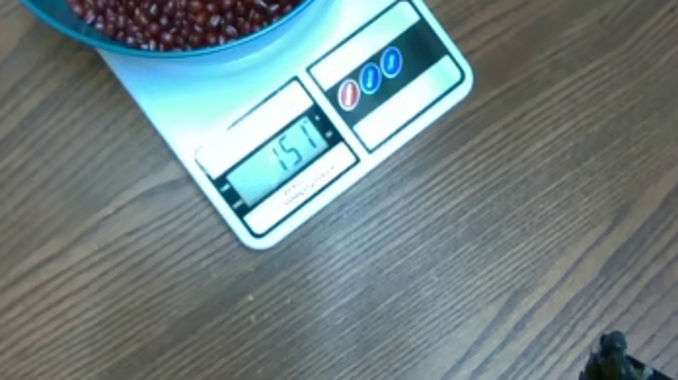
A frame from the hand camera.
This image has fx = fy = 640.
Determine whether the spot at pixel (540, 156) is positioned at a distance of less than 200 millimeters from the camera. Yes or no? no
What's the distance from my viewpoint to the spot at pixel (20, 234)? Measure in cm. 33
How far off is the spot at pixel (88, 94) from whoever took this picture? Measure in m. 0.34
